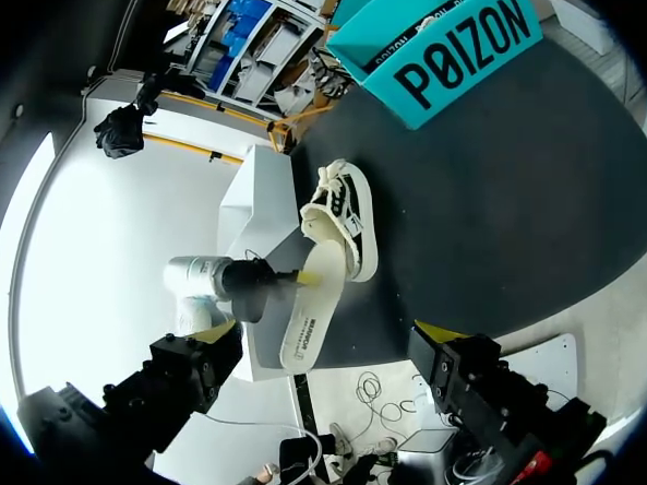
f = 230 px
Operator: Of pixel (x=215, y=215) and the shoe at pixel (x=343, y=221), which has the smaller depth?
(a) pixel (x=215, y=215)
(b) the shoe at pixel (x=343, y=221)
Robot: b
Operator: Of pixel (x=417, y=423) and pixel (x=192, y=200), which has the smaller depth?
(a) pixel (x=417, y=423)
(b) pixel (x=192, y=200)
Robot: a
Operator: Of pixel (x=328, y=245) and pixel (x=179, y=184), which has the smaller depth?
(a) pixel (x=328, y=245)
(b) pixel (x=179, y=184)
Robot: a
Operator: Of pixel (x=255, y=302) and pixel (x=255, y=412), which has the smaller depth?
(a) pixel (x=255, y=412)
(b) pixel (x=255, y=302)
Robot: b
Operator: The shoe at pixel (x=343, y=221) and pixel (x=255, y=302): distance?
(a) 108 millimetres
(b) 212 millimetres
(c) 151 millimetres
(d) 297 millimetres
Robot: b
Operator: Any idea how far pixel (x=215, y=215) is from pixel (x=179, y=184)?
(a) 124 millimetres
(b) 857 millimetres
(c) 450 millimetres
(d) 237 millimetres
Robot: c
